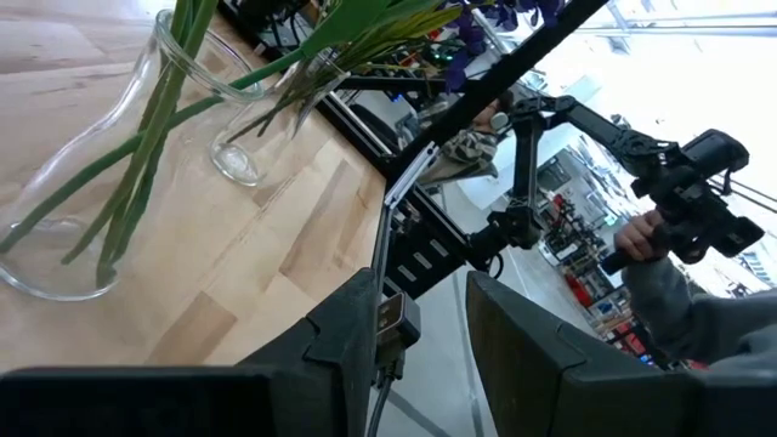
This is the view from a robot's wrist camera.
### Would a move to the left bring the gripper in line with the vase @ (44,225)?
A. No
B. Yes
B.

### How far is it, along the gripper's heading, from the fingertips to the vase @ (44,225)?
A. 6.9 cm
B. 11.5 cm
A.

